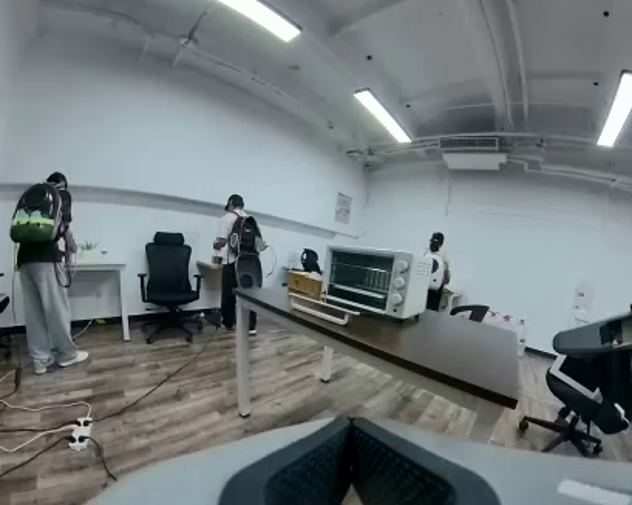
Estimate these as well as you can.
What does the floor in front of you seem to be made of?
It seems to be made of wood or wood-look planks.

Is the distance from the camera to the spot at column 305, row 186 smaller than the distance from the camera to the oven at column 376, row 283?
No.

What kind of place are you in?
A white-walled office or workshop room

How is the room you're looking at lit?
Brightly, by long ceiling lights

